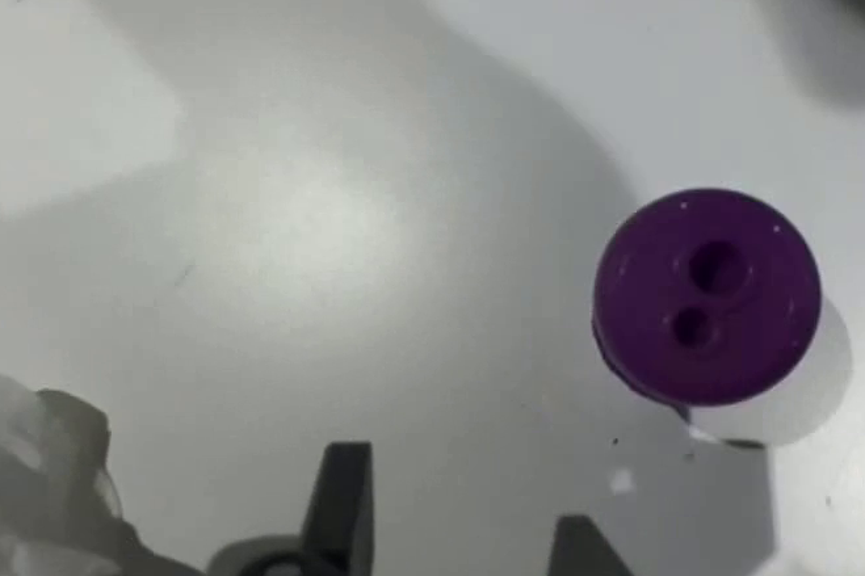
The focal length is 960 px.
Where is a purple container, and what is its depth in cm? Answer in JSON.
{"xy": [706, 284], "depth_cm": 19.5}
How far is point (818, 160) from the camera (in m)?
0.25
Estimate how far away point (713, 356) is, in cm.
19.2
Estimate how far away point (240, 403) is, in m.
0.27
